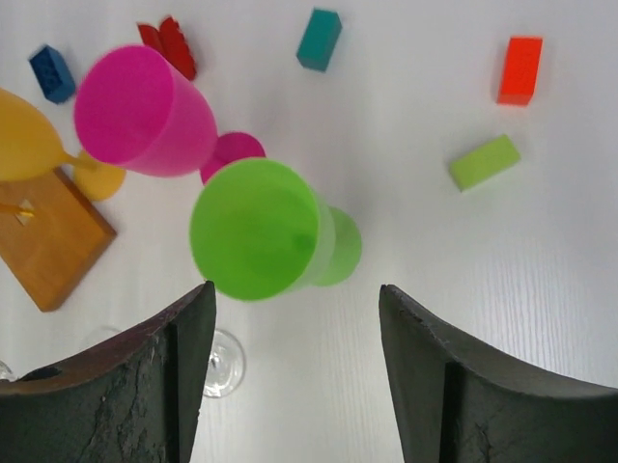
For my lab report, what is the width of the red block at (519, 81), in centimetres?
2.7
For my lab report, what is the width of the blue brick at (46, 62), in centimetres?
4.1
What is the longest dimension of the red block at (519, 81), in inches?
2.2
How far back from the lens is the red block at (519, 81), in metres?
0.343
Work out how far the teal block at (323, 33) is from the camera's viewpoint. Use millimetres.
396
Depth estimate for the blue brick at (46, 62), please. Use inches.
19.5
